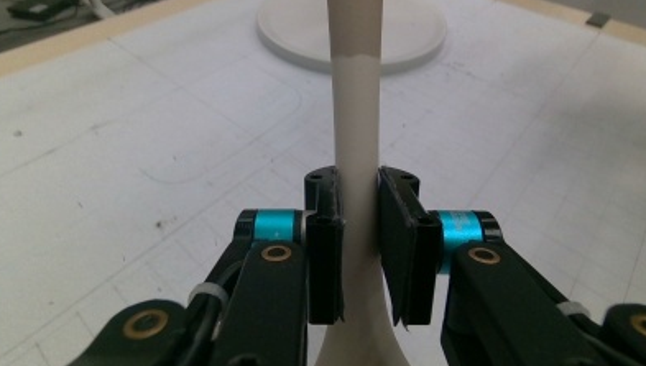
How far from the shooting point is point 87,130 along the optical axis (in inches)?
10.93

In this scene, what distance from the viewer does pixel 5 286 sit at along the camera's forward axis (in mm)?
194

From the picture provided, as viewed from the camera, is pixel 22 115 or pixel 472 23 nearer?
pixel 22 115

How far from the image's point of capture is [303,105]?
0.304 m

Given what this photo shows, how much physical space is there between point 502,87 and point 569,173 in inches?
4.26

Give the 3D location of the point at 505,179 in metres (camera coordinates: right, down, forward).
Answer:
(0.130, -0.002, 0.254)

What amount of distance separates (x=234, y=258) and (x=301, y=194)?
0.532ft

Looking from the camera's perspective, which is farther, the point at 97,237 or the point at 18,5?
the point at 18,5

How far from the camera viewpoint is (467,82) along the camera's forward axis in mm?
334

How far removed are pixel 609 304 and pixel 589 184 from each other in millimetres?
94

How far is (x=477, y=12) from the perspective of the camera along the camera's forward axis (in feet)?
1.435

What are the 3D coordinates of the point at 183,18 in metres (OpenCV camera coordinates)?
(-0.160, -0.188, 0.405)

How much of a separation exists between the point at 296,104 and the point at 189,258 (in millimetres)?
158

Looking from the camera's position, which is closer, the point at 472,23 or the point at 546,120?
the point at 546,120

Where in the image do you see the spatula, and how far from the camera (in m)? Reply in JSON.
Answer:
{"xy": [357, 148], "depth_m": 0.090}

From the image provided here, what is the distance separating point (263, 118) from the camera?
0.291 m

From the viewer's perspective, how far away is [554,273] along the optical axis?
20.7 cm

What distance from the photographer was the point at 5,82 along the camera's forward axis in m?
0.316
